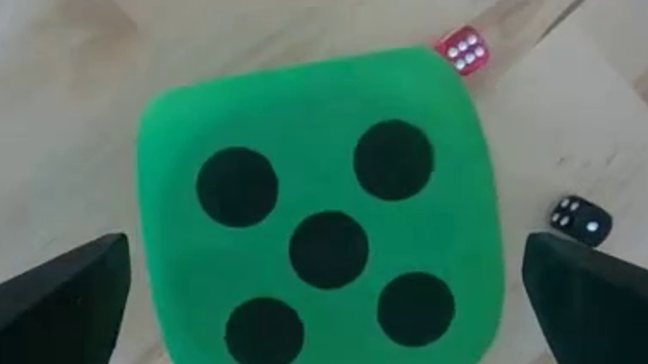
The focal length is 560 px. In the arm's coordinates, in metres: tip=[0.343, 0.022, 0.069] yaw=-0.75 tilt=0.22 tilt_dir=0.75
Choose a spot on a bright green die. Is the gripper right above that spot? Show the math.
Bright green die: pixel (318, 237)
Spot straight below the gripper: (327, 243)
Offset right in the image ≈ -0.001 m
Offset up in the image ≈ 0.001 m
Image right, in the arm's axes = (cos(yaw), sin(yaw)) = (cos(-0.75), sin(-0.75)) = (0.732, -0.682)
Image up, in the arm's axes = (-sin(yaw), cos(yaw)) = (0.682, 0.732)
Move = offset right × image right + offset up × image up = -0.001 × (0.732, -0.682) + 0.001 × (0.682, 0.732) = (0.000, 0.001) m
New position = tip + move = (0.343, 0.022) + (0.000, 0.001) = (0.343, 0.023) m
Distance to move = √(0.000² + 0.001²) = 0.001 m
Lined up (within 0.02 m)? 0.001 < 0.02, so yes
